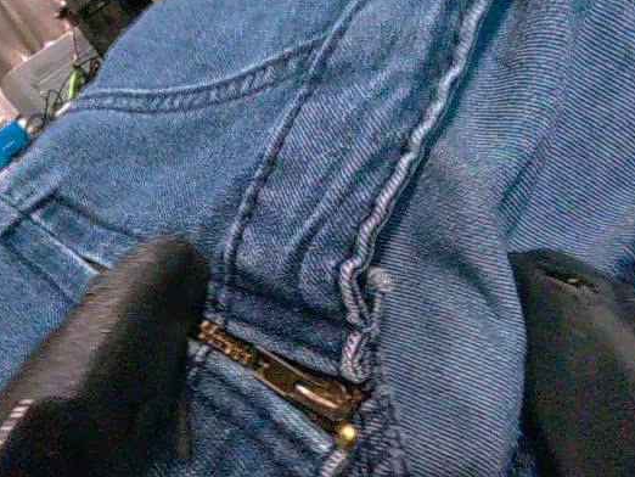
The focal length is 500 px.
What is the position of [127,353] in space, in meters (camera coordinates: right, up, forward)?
(-0.027, -0.016, 0.069)

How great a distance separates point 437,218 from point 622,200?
4.3 cm

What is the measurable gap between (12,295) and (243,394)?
6.6 centimetres

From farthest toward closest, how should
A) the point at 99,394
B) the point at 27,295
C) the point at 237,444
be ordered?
the point at 27,295 → the point at 237,444 → the point at 99,394

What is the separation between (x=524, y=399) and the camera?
0.08 m

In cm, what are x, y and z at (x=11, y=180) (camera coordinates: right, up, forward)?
(-8.6, 1.6, 13.4)

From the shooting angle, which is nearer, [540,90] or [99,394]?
[99,394]

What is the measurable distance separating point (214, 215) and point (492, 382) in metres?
0.06

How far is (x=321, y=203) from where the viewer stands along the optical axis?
92 millimetres

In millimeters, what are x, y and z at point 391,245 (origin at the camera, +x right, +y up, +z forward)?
(13, -1, 89)

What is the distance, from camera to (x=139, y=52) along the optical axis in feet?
0.50

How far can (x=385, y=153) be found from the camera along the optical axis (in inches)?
3.64

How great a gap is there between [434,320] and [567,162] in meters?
0.05

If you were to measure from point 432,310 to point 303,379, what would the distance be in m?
0.03

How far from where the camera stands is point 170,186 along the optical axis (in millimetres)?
115

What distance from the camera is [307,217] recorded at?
9.2 centimetres

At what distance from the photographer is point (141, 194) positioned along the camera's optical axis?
120mm

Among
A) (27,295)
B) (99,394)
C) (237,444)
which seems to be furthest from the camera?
(27,295)

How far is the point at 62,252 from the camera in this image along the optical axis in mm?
119

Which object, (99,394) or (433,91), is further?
(433,91)

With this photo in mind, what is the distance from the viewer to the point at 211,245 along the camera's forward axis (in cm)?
10.1

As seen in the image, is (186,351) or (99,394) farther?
(186,351)
